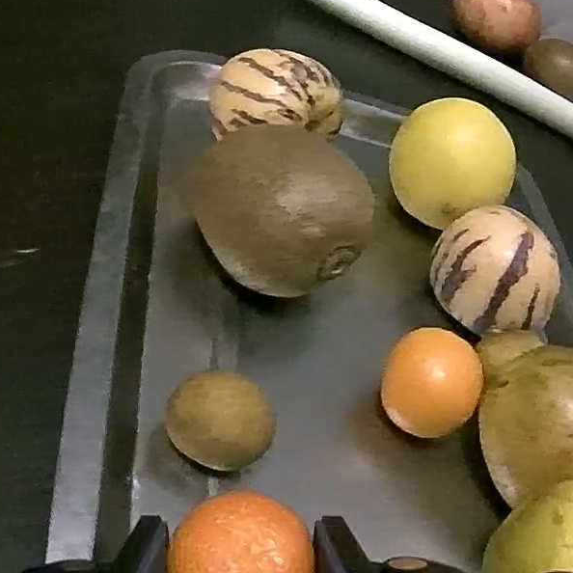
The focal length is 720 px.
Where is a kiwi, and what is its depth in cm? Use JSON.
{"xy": [279, 204], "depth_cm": 22.0}
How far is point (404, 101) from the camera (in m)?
0.379
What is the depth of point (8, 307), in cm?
21.8
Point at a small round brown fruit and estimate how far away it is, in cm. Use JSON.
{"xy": [499, 17], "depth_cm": 44.3}
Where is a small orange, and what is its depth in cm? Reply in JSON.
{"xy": [241, 558], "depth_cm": 14.9}
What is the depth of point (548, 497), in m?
0.165
